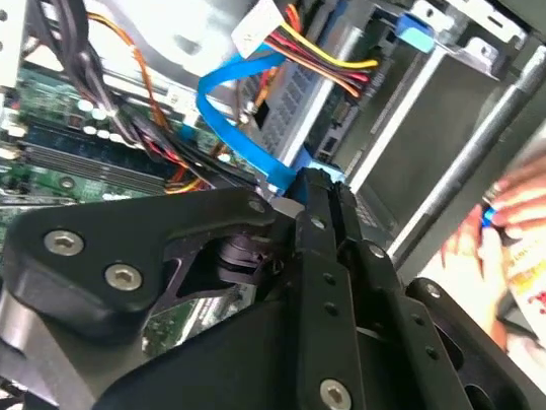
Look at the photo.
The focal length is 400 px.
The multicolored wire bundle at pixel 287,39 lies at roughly 169 mm from the camera.
